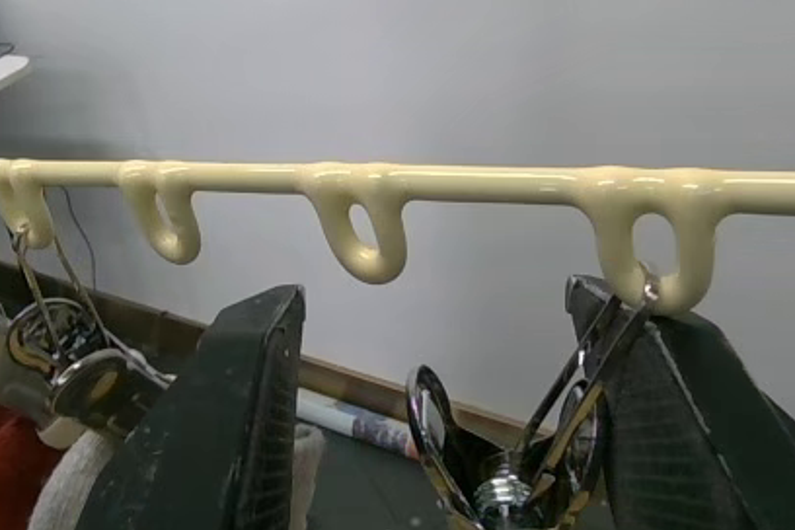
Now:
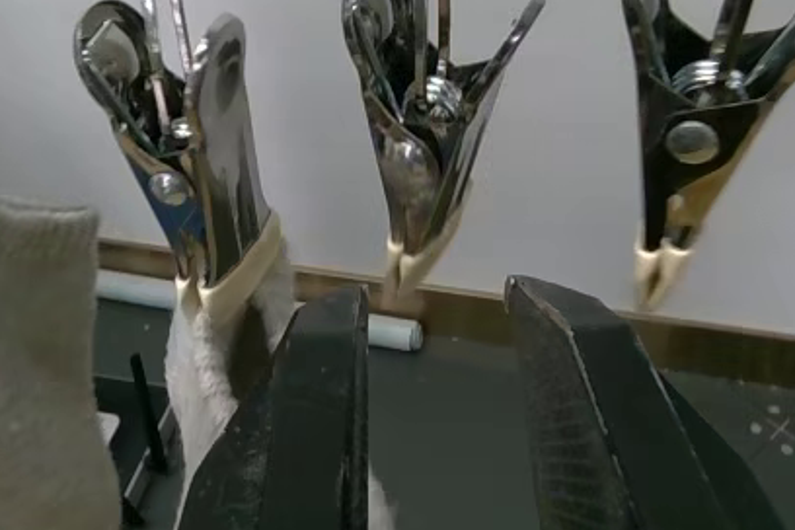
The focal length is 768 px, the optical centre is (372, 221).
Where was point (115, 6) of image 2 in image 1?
moved
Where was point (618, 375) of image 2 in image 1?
on the gripper
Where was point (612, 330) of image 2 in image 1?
on the gripper
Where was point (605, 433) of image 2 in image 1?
on the gripper
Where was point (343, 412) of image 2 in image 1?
on the gripper
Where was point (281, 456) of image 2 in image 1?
on the gripper
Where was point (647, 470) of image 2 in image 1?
on the gripper
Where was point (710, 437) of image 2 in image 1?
on the gripper
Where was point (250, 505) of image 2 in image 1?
on the gripper
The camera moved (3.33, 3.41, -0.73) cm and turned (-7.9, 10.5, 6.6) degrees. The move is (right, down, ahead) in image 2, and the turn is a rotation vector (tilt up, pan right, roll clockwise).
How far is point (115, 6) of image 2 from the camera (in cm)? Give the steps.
In image 1: it moved, so can't triangulate
Estimated depth ≈ 17.5 cm
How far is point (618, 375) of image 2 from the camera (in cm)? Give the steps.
In image 1: it moves with the camera, so can't triangulate
Estimated depth ≈ 7.4 cm
